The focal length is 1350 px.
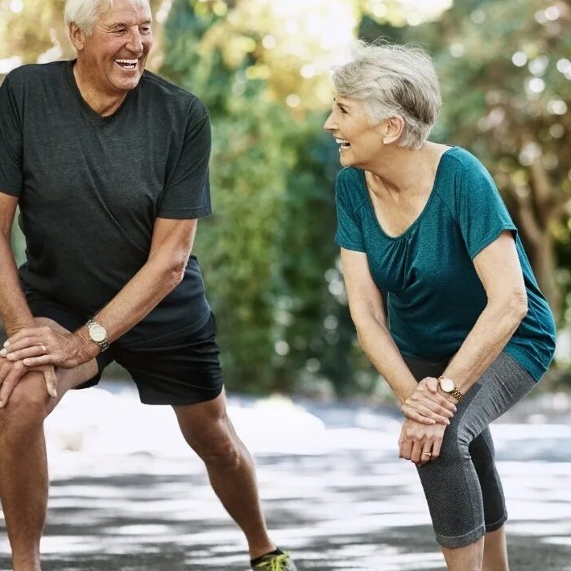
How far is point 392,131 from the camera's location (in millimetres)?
4444

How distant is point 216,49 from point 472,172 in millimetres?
16337

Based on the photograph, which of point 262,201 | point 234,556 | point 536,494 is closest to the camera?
point 234,556

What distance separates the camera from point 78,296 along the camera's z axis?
15.5 ft

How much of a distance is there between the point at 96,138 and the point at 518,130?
1842cm

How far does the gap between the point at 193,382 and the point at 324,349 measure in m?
16.1

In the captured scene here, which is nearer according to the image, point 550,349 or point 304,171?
point 550,349

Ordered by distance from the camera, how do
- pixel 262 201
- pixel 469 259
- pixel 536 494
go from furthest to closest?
pixel 262 201
pixel 536 494
pixel 469 259

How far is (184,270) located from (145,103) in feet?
2.06

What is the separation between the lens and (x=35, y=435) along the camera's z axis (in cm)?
439

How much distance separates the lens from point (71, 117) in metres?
4.64

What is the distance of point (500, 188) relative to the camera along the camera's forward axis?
24.5 metres

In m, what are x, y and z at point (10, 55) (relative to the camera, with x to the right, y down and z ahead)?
(-2.94, -2.46, 14.39)

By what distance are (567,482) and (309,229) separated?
10925 millimetres

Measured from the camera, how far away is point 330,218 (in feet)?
69.4

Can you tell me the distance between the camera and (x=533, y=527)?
786 cm

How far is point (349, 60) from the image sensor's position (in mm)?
4519

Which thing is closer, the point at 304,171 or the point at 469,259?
the point at 469,259

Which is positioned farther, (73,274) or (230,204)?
(230,204)

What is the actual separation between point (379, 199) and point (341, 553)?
2612mm

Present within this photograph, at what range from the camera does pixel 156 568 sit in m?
6.12

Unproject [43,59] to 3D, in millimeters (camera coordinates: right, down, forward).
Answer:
(-2393, -2242, 13342)

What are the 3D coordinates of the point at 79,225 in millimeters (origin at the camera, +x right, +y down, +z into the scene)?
(-709, -205, 4629)
